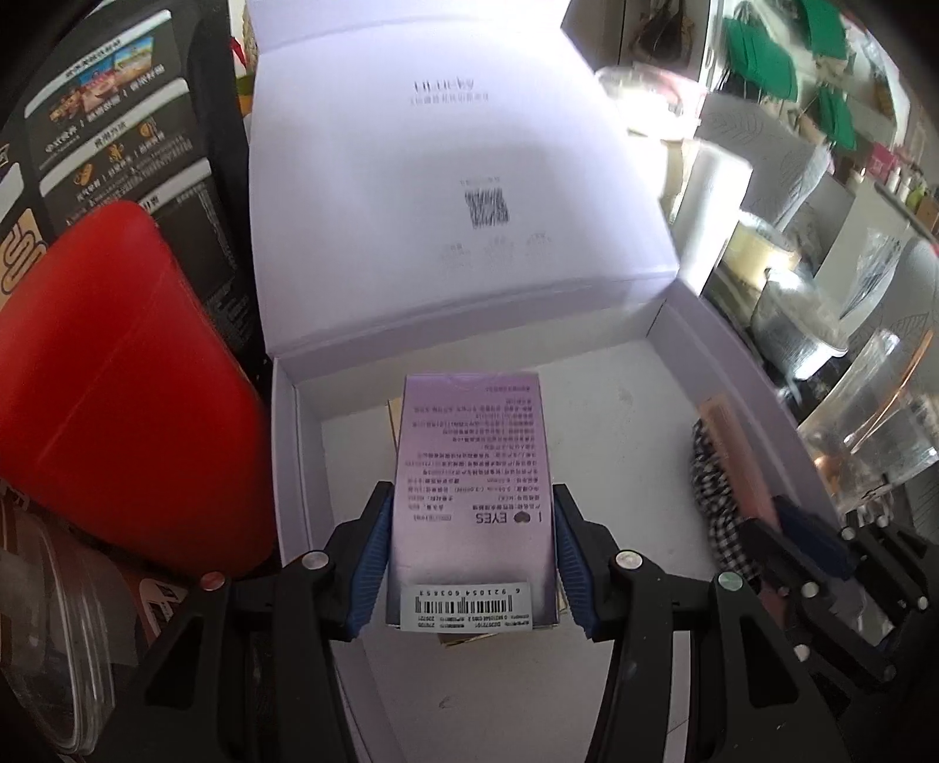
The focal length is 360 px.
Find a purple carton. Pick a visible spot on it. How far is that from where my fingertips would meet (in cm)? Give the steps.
Where the fingertips would meet: at (467, 491), depth ≈ 13.1 cm
Purple carton: at (473, 499), depth ≈ 11.1 cm
Forward = object depth − fingertip depth = 11.1 − 13.1 = -2.0 cm
Right of the fingertips ≈ 0.2 cm
Down from the fingertips ≈ -0.3 cm
Straight-line distance = √(forward² + right² + down²) = √((-2.0)² + 0.2² + (-0.3)²) = 2.0 cm
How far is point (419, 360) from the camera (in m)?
0.17
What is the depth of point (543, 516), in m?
0.11
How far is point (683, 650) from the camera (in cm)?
11.6
